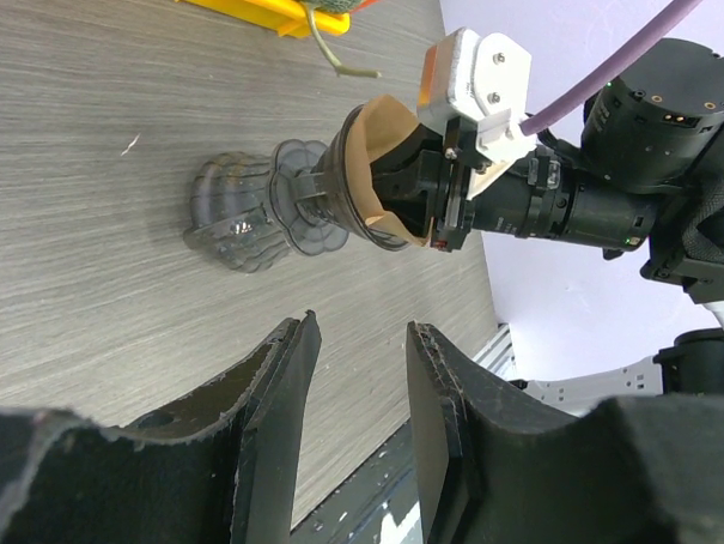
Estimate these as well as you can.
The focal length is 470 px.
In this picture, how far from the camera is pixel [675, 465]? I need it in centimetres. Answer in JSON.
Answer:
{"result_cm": 3.2}
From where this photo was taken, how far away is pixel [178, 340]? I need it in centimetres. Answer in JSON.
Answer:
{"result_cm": 38.0}
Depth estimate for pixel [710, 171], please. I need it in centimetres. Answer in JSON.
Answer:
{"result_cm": 23.0}
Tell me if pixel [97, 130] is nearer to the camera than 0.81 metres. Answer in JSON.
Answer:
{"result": true}
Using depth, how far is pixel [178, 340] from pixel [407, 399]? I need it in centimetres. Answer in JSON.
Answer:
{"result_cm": 35.9}
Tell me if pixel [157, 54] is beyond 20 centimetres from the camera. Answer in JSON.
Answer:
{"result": true}
